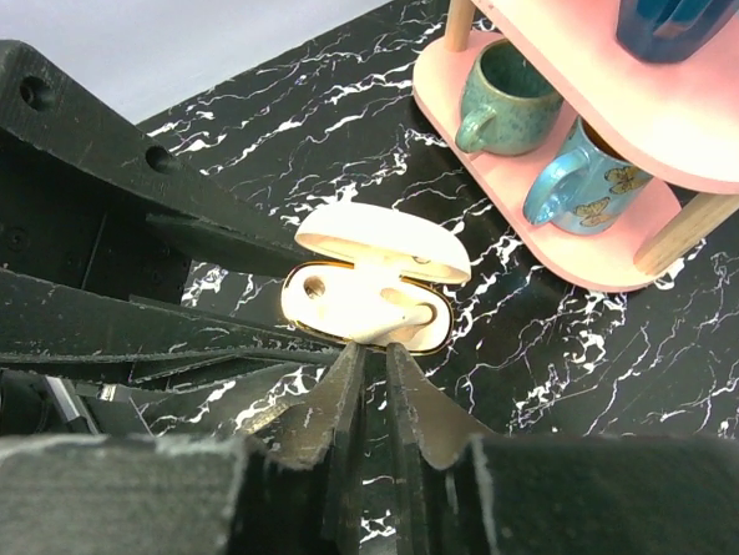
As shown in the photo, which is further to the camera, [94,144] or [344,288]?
[344,288]

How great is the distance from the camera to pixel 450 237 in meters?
0.142

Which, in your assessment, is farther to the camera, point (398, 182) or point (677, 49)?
point (398, 182)

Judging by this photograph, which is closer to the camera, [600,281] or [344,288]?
[344,288]

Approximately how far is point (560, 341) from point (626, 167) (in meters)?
0.174

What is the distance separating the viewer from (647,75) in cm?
37.1

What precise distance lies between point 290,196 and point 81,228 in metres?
0.409

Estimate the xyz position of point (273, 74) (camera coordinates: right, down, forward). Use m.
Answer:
(-0.124, -0.262, 0.636)

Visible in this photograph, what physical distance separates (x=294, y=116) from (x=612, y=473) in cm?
61.9

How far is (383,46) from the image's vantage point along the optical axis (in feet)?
2.179

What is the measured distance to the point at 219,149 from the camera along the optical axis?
0.578m

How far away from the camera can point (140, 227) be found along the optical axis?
0.163 m

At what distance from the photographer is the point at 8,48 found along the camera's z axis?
11.1cm

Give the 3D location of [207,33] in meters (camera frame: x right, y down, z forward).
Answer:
(-0.201, -0.303, 0.612)

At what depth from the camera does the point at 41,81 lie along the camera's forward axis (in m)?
0.117

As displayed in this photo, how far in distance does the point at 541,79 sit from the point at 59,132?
20.51 inches

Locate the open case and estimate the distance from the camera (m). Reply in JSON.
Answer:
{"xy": [338, 303], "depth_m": 0.148}

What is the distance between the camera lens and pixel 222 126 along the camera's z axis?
594 mm
